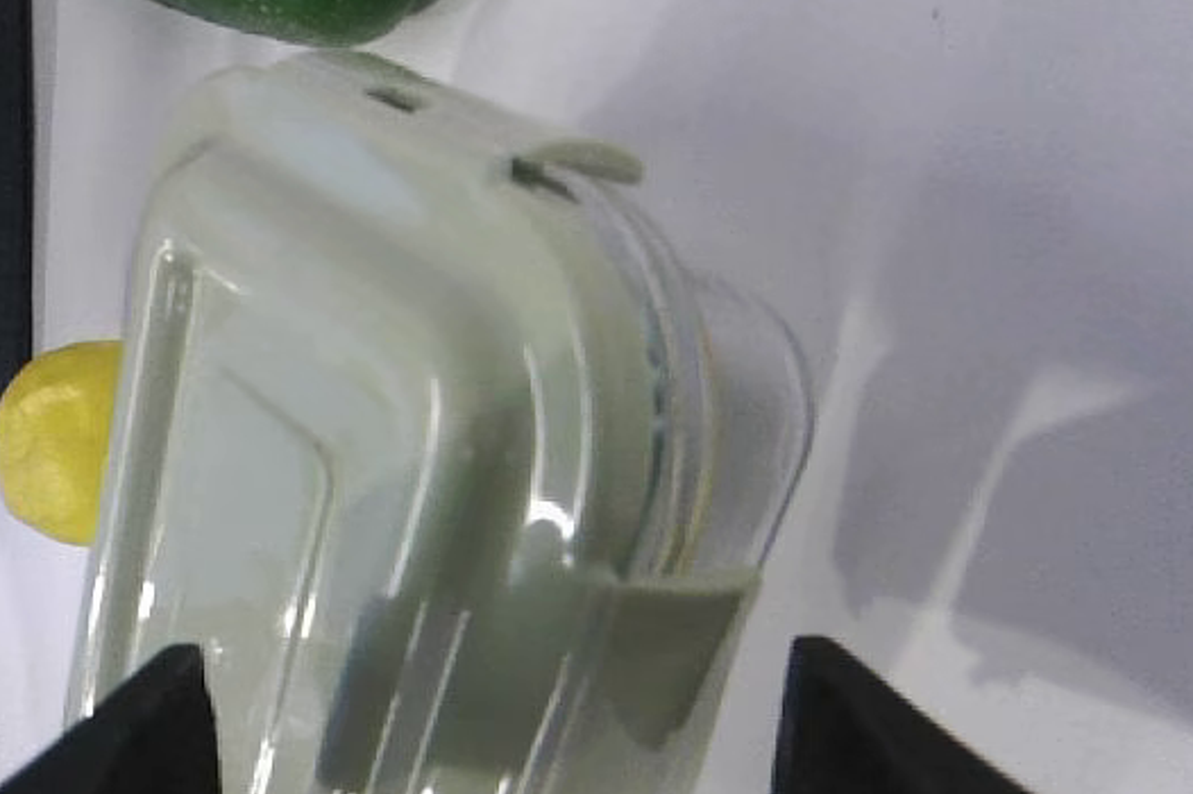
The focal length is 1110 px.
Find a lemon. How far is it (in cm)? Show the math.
Position in the image: (53, 411)
Edges: (38, 530), (61, 350)
Size in pixels = sqrt((61 - 38)^2 + (530 - 350)^2) = 181 px
True size: about 4.1 cm
Depth = focal length * true size / size in pixels = 1110 * 4.1 / 181 = 25.1 cm
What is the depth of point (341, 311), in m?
0.123
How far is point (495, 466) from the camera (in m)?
0.109
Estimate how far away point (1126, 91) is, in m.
0.123
